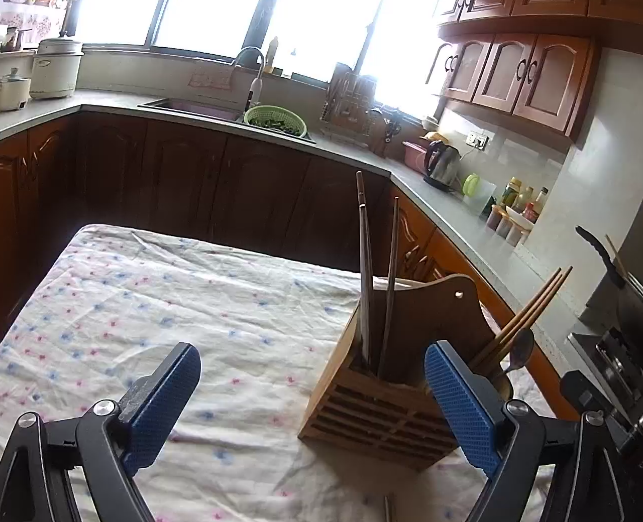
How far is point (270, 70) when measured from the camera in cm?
144.6

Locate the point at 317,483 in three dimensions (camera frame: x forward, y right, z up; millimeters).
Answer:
(221, -1, -195)

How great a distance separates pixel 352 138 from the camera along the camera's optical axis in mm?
1579

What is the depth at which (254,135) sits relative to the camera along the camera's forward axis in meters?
1.14

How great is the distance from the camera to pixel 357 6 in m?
1.46

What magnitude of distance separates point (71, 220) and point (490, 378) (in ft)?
5.38

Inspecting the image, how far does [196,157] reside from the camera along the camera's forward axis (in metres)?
1.15

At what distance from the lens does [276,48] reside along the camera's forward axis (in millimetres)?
1399

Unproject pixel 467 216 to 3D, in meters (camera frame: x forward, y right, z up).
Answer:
(1.109, 0.570, 0.172)

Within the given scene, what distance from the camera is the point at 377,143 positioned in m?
1.60

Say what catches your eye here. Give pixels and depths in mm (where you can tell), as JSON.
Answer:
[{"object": "bamboo utensil holder", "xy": [377, 412], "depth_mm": 222}, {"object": "kettle", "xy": [440, 162], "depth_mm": 1382}, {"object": "cloth-covered table", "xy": [204, 311], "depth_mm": 351}, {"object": "spoon", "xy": [520, 349], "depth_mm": 214}, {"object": "stove", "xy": [623, 366]}]

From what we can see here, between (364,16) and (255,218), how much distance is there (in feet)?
4.86

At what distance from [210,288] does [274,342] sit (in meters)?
0.11

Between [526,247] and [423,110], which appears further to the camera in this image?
[423,110]

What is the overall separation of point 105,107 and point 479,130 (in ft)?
6.23

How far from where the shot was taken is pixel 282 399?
28.9 centimetres

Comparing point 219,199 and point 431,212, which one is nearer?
point 431,212

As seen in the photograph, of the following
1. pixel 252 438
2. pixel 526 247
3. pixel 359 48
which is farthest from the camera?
pixel 359 48
